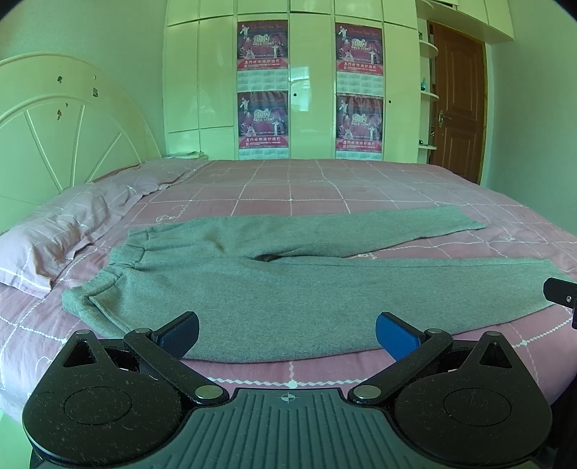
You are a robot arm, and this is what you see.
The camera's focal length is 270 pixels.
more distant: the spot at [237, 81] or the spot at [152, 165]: spot at [237, 81]
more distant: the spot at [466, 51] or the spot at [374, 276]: spot at [466, 51]
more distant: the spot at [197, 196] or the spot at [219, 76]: spot at [219, 76]
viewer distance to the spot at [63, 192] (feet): 2.5
